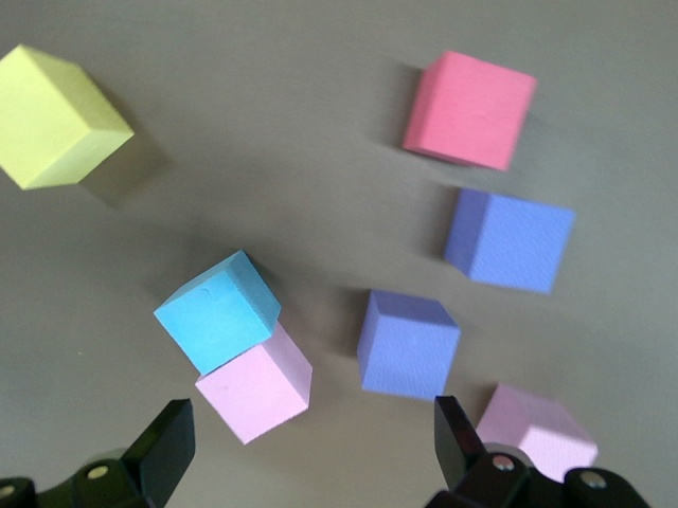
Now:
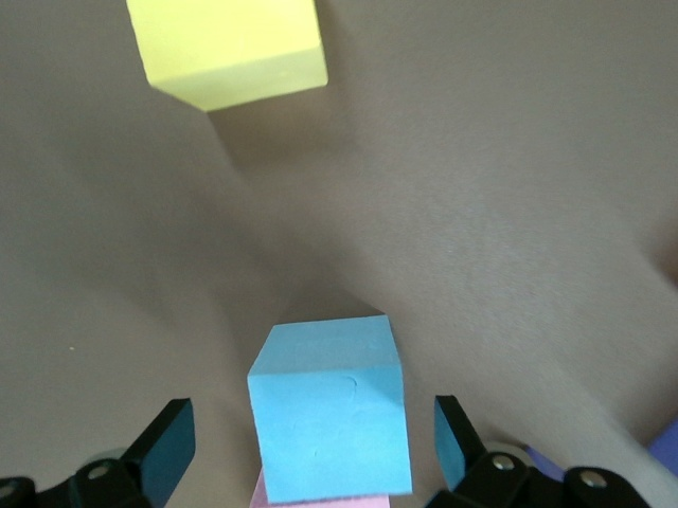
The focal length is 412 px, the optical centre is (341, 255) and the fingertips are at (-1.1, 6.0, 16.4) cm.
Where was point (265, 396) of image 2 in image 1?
[167, 318]
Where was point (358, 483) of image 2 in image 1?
[241, 343]
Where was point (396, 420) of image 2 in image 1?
[241, 300]
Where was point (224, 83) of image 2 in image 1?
[64, 168]
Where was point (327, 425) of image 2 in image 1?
[207, 319]
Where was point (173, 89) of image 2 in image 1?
[40, 184]
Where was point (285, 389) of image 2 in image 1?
[175, 310]
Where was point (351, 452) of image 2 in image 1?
[227, 328]
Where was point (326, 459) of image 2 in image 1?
[218, 337]
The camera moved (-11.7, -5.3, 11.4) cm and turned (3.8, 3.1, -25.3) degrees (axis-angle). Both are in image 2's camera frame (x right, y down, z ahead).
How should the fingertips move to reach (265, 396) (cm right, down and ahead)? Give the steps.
In image 1: (167, 318)
Lens distortion: small
Corrected for the turn = (167, 318) rotated by (-3.8, -3.1, 25.3) degrees = (123, 259)
Disparity in x = 123 − 265 = -142 px
Pixels from centre = 123 − 341 = -218 px
Depth = (focal length × move right − pixels from centre × move ahead) ÷ disparity = (412 × (-11.7) − (-218) × 11.4) ÷ (-142) = (-4820.4 − (-2485.2)) ÷ (-142) = -2335.2 ÷ (-142) = 16.4 cm
Right of the camera = (x − centre x) × depth ÷ focal length = (265 − 341) × 16.4 ÷ 412 = -3.0 cm
Down from the camera = (y − centre y) × depth ÷ focal length = (396 − 255) × 16.4 ÷ 412 = 5.6 cm
Offset = (right, down, depth) − fingertips = (-3.0, 5.6, 16.4) − (-1.1, 6.0, 16.4) = (-1.9, -0.4, 0.0) cm
Between the fingers? yes
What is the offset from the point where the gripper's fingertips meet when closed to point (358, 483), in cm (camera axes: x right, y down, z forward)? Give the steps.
In image 1: (241, 343)
Lens distortion: small
Corrected for the turn = (241, 343) rotated by (-3.8, -3.1, 25.3) degrees = (181, 315)
Disparity in x = 181 − 358 = -177 px
Pixels from centre = 181 − 341 = -160 px
Depth = (focal length × move right − pixels from centre × move ahead) ÷ disparity = (412 × (-11.7) − (-160) × 11.4) ÷ (-177) = (-4820.4 − (-1824)) ÷ (-177) = -2996.4 ÷ (-177) = 16.9 cm
Right of the camera = (x − centre x) × depth ÷ focal length = (358 − 341) × 16.9 ÷ 412 = 0.7 cm
Down from the camera = (y − centre y) × depth ÷ focal length = (483 − 255) × 16.9 ÷ 412 = 9.4 cm
Offset = (right, down, depth) − fingertips = (0.7, 9.4, 16.9) − (-1.1, 6.0, 16.4) = (1.8, 3.4, 0.5) cm
Between the fingers? no
